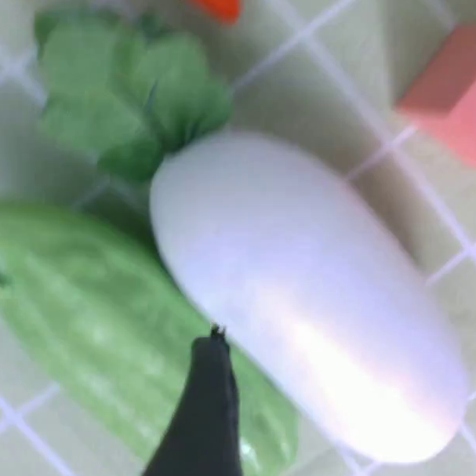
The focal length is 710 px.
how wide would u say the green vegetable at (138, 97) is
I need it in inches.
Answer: Approx. 2.2 inches.
